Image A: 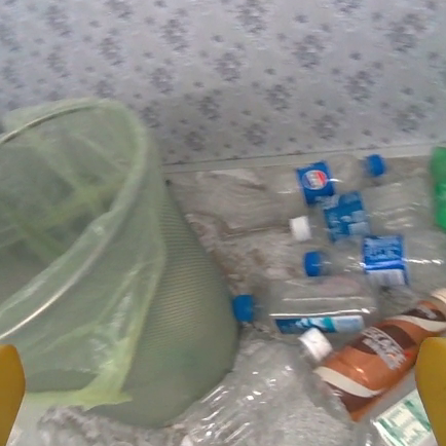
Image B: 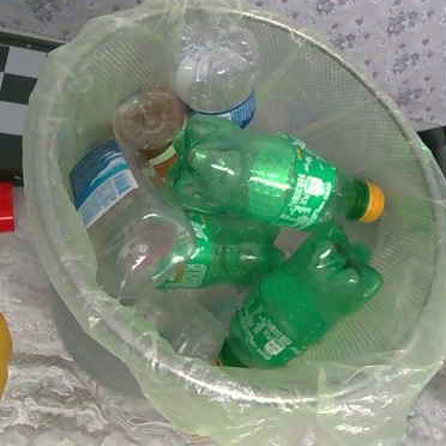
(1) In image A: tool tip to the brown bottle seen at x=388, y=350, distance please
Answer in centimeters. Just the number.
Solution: 32.5
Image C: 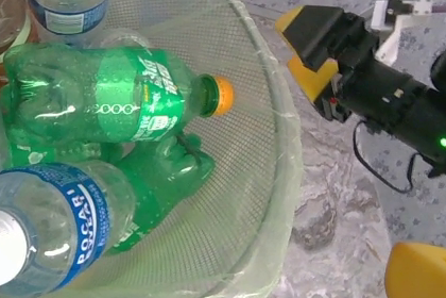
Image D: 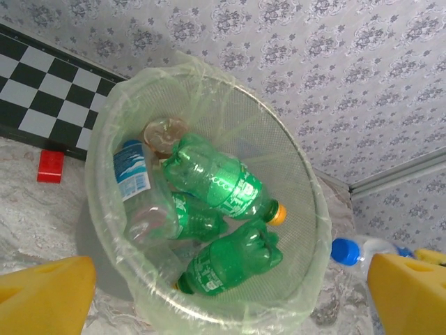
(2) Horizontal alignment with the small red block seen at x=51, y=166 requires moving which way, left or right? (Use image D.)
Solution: left
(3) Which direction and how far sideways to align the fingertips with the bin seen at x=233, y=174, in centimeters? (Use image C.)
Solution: right by 4.4
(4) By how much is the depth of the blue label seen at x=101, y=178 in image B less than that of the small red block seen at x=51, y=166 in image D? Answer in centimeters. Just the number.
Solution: 14.8
